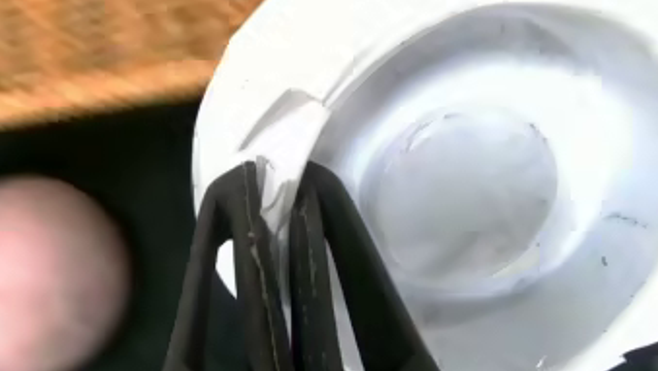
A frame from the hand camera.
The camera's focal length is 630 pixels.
Q: Say the depth of the spot at (x=2, y=302). [mm] Just the number.
A: 179
Q: Need the farther of the spot at (x=90, y=109) and the spot at (x=631, y=280) from the camera.
A: spot at (x=90, y=109)
Q: Compared with the spot at (x=99, y=82), is the spot at (x=581, y=247) closer to the camera? Return a boolean.
A: true
Q: What distance separates the spot at (x=61, y=146) from the camera? [mm] Just the number.
A: 224
Q: Estimate how far from the lens the spot at (x=501, y=276) is. [mm] Just the number.
A: 150
